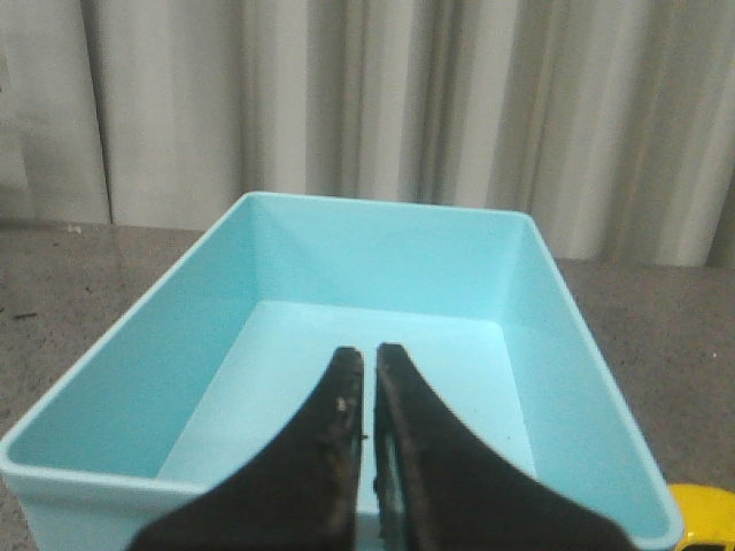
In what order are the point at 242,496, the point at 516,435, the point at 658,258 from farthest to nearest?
the point at 658,258
the point at 516,435
the point at 242,496

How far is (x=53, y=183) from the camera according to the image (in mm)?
638

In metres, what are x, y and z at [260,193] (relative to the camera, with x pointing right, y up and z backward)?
(-0.089, 0.049, -0.466)

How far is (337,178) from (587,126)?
0.28m

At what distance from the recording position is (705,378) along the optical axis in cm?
43.9

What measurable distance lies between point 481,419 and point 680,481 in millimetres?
119

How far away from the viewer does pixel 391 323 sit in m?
0.48

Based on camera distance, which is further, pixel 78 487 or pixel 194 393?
pixel 194 393

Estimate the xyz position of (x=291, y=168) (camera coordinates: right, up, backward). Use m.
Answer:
(-0.086, 0.094, -0.631)

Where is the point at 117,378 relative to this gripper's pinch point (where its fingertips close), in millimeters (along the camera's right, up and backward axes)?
(-117, -26, -152)

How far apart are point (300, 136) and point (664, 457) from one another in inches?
17.46

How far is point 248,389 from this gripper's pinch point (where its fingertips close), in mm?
290

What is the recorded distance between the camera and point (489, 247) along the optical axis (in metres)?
0.47

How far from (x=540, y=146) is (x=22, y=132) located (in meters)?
0.57

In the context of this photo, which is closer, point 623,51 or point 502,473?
point 502,473

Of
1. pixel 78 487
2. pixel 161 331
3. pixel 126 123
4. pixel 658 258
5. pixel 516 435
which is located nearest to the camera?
pixel 78 487

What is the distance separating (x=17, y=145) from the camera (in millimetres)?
624

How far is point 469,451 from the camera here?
7.2cm

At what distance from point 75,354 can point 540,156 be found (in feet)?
1.65

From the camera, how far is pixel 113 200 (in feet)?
2.14

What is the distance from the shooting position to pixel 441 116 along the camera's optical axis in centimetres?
63.3

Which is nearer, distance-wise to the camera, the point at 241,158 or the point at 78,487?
the point at 78,487

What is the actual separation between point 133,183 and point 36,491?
49.6 centimetres

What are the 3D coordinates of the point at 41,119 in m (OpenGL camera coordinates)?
(-0.348, 0.141, -0.609)

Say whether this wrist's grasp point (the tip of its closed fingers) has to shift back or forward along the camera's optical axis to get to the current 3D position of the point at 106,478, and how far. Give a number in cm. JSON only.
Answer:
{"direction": "forward", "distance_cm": 7.7}

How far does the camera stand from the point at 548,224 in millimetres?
658

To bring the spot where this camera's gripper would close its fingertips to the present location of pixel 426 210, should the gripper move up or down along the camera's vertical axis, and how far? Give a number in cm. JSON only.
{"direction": "up", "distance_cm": 6.7}
